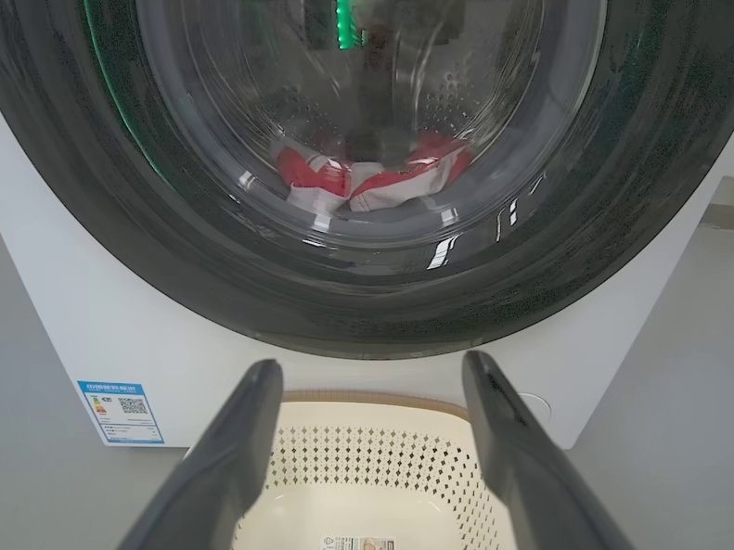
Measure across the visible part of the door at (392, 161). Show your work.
Real size ≈ 44.4 cm
Edge pixels: (32, 161), (714, 161)
Apparent size = 714 - 32 = 682 px
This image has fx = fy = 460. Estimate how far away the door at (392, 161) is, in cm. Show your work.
Distance = focal length * real size / apparent size = 460 * 44.4 / 682 = 29.9 cm
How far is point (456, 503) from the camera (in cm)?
48.6
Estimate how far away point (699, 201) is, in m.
0.363
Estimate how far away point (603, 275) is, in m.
0.347
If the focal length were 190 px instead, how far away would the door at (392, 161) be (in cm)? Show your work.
Distance = focal length * real size / apparent size = 190 * 44.4 / 682 = 12.4 cm
